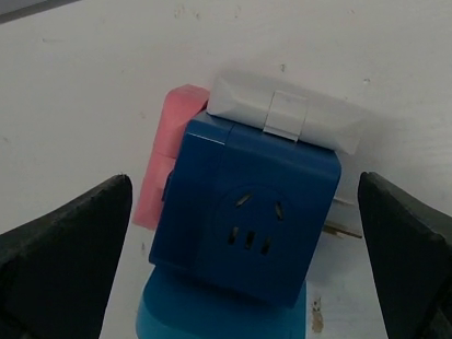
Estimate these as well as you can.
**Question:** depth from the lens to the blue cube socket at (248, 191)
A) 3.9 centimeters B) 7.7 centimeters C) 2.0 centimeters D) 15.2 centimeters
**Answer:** D

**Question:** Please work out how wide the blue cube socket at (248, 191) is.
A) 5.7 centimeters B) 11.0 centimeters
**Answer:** A

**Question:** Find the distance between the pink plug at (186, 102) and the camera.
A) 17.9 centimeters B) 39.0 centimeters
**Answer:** A

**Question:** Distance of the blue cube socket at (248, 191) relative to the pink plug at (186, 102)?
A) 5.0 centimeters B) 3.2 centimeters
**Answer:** A

